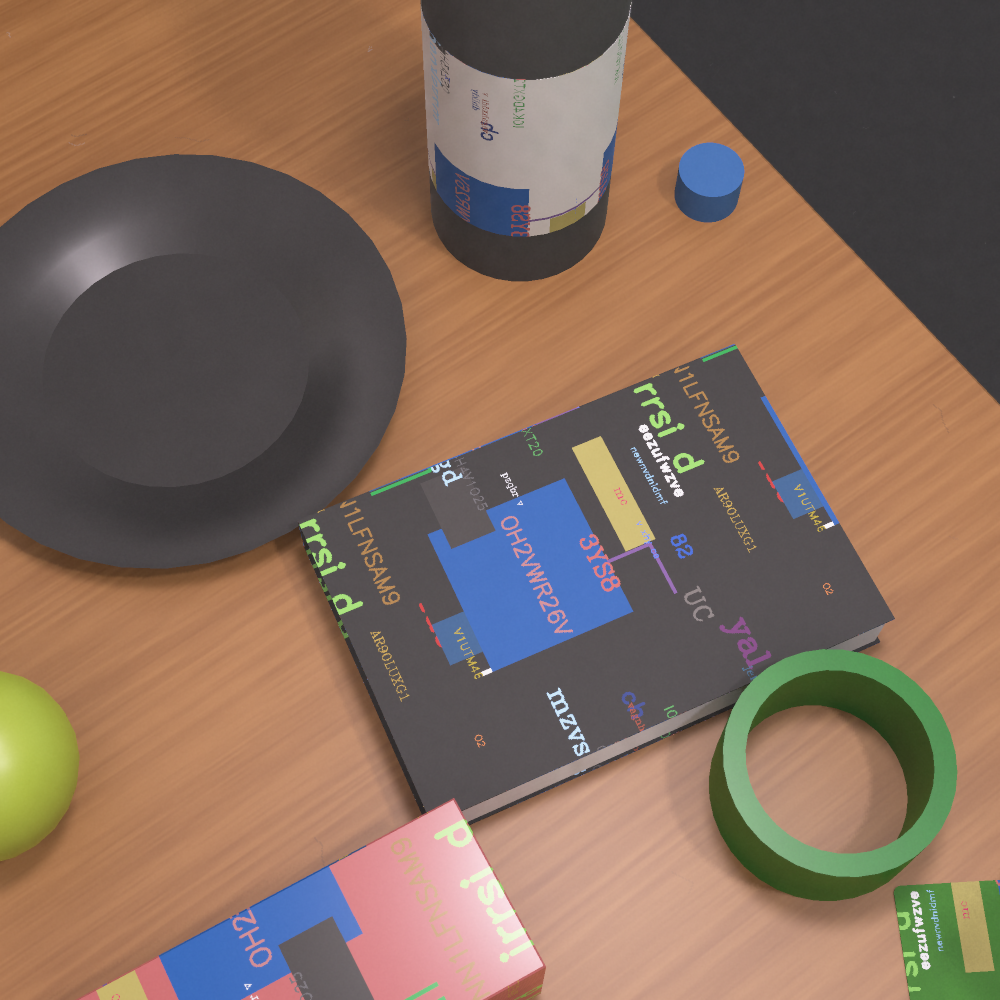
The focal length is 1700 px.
**If I'm looking through this camera, how far away is the cylinder located at [709, 182]?
A) 158.3 cm B) 83.2 cm**
B)

**If I'm looking through this camera, how far away is the point at [464, 581]?
A) 73.6 cm B) 128.4 cm**
A)

**If I'm looking through this camera, how far away is the book located at [588, 584]?
A) 155.7 cm B) 73.5 cm C) 34.7 cm D) 329.5 cm**
B)

**If I'm looking through this camera, how far away is the plate located at [188, 360]?
A) 50.6 cm B) 80.9 cm**
B)

